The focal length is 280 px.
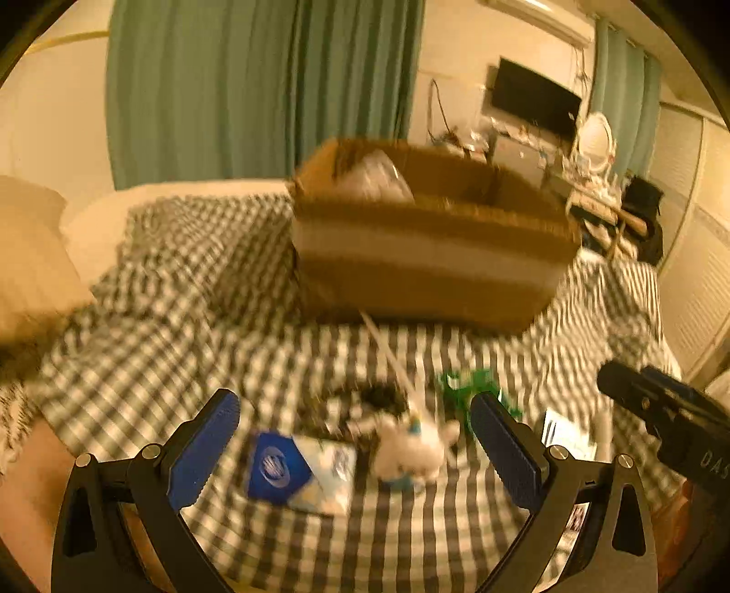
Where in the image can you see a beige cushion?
[28,256]

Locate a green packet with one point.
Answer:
(475, 388)

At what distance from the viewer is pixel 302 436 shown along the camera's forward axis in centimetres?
21.1

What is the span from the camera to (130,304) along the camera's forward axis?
0.21 meters

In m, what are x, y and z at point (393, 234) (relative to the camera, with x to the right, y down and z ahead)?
(0.032, -0.061, 0.217)

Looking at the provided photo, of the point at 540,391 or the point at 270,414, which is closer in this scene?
the point at 270,414

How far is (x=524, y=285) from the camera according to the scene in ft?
0.82

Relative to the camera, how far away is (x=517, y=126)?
1.45 m

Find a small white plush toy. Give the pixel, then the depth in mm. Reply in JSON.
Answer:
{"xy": [411, 449], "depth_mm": 163}

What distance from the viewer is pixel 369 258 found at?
234 mm

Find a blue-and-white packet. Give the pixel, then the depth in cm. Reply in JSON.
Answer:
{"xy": [297, 470], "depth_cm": 17.0}

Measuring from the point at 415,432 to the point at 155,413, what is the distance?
0.606 ft

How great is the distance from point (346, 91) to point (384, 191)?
6.517 ft

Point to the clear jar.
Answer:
[377,183]

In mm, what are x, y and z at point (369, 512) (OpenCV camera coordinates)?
(11, 147, 168)

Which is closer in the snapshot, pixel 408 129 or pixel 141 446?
pixel 141 446

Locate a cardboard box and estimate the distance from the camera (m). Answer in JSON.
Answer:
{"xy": [429, 269], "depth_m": 0.239}

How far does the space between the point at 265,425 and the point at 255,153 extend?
182.1 cm

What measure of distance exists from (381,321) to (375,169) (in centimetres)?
16.1

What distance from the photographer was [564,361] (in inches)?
10.81

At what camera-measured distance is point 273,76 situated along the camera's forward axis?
4.376ft

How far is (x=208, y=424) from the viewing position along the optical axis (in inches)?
3.12

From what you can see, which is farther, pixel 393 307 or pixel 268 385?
pixel 393 307
